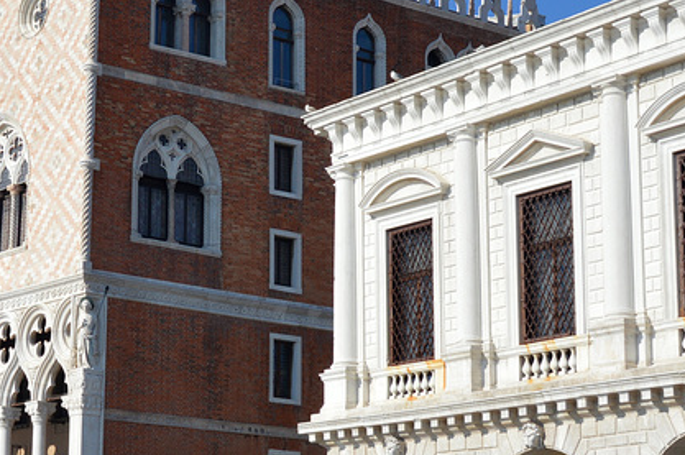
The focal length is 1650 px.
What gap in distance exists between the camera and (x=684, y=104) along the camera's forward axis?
802 inches

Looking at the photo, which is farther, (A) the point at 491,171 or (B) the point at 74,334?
(B) the point at 74,334

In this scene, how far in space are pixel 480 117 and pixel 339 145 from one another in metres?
2.95

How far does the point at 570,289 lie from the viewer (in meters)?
21.4

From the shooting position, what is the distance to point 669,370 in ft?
64.4

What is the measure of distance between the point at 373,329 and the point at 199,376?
5.96 m

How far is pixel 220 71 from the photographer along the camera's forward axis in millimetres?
30591

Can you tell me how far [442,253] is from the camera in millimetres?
22955

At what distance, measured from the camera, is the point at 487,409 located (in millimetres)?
21464

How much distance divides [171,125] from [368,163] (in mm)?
6289

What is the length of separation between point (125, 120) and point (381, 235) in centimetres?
680

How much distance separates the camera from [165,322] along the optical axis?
94.0 feet

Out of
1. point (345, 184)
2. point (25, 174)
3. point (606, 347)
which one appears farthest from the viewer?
point (25, 174)

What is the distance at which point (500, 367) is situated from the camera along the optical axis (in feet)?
72.0

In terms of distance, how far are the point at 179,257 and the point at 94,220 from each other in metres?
1.85

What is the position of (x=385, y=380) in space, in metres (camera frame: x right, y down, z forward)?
(0.60, 2.15, 23.39)

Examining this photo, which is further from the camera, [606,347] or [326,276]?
[326,276]

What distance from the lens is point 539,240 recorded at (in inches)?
864

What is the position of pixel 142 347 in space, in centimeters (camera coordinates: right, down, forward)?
(-343, 206, 2818)

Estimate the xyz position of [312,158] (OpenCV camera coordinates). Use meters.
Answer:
(-0.57, -1.32, 31.88)

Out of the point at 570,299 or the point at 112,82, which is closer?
the point at 570,299

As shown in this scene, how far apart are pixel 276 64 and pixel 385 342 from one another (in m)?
9.48

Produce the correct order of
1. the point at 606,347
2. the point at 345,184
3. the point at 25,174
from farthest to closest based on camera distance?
the point at 25,174 > the point at 345,184 > the point at 606,347
